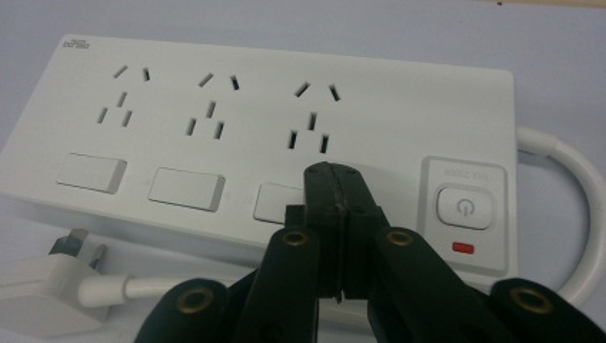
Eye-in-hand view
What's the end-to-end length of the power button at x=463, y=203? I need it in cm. 2
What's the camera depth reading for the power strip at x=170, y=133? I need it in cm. 13
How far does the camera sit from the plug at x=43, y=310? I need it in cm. 11
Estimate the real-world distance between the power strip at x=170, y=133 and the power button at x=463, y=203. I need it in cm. 12
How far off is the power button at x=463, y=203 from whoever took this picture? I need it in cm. 11
